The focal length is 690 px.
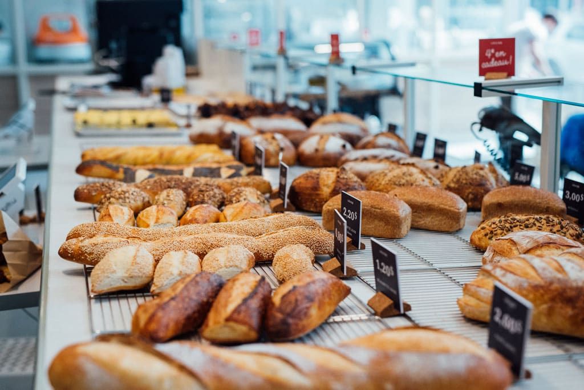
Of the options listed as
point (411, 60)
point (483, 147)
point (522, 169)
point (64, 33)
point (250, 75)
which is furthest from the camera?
point (64, 33)

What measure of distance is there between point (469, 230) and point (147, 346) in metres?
1.14

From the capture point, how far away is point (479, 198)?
2014 millimetres

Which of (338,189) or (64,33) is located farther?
(64,33)

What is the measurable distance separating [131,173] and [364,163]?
79cm

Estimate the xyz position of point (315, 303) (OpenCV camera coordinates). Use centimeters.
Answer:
(4, 19, 118)

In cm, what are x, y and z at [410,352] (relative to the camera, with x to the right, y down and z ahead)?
(16, 21, 94)

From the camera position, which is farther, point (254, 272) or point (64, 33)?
point (64, 33)

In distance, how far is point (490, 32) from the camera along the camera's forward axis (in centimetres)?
846

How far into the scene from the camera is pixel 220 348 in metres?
0.99

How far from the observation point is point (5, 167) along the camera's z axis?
4.14 metres

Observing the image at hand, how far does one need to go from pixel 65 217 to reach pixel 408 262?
3.30 ft

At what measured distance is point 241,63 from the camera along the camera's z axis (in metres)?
5.22

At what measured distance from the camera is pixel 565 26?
8.00m

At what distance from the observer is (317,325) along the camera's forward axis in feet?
3.91

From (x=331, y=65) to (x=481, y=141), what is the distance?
1026mm

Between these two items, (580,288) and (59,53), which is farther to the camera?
(59,53)

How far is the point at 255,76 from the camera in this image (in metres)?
5.31

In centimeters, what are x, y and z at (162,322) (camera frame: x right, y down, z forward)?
(-21, 21, 111)

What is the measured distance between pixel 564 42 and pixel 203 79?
429 cm

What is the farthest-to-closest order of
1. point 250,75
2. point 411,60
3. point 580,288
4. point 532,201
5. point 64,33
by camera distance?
point 64,33
point 250,75
point 411,60
point 532,201
point 580,288

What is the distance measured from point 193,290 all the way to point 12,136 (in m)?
4.10

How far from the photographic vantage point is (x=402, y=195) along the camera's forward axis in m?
1.90
